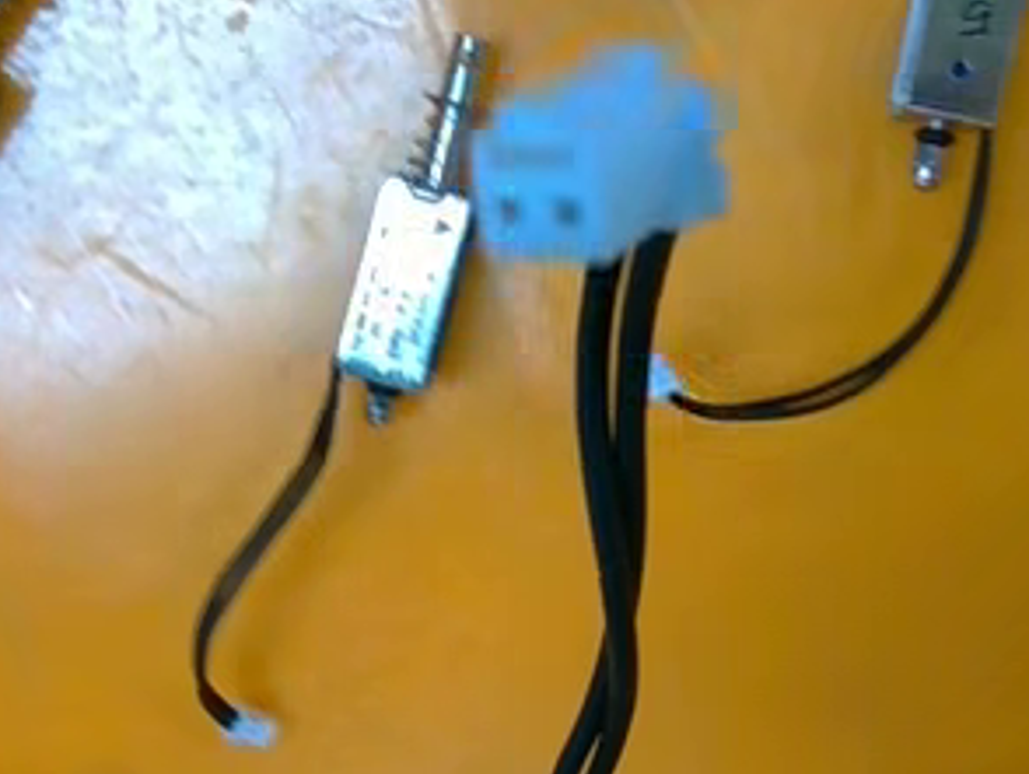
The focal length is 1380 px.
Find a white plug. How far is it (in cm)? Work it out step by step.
Location: (603, 152)
Edge pixels: (476, 216), (719, 107)
Apparent size = √((719 - 476)² + (216 - 107)²) = 266 px
True size ≈ 4.2 cm
Distance = focal length × true size / apparent size = 1380 × 4.2 / 266 = 21.8 cm
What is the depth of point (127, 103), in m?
0.208
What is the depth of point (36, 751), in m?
0.239
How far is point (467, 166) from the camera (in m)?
0.209
